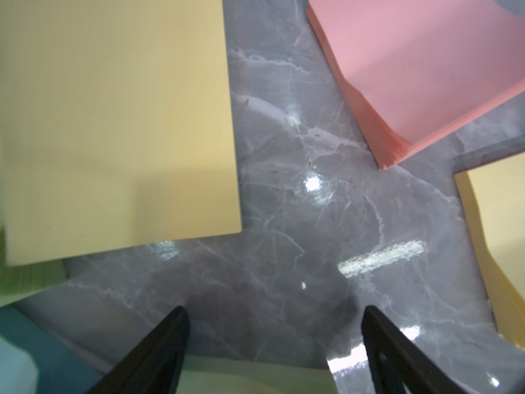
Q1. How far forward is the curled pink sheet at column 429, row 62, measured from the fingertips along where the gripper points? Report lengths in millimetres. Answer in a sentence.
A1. Projected onto the approach axis, the distance from the fingertips to the curled pink sheet at column 429, row 62 comes to 47mm.

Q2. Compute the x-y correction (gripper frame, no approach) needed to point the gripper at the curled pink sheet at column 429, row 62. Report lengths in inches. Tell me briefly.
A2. It's 2.6in right and 3.6in up in the gripper's frame.

